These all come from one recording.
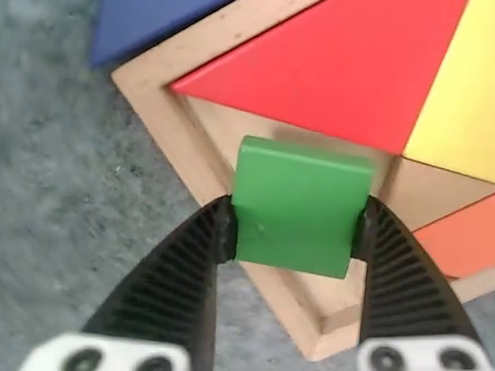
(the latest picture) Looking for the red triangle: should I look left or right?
right
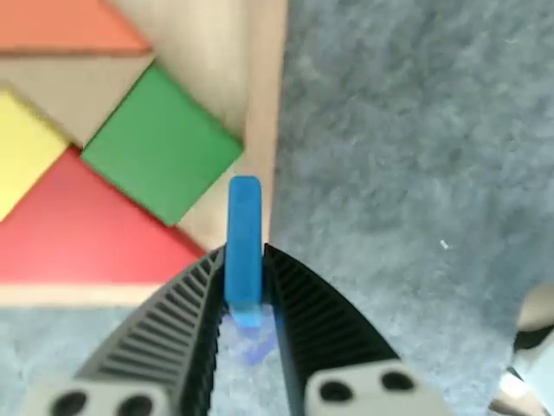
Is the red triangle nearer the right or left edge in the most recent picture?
left
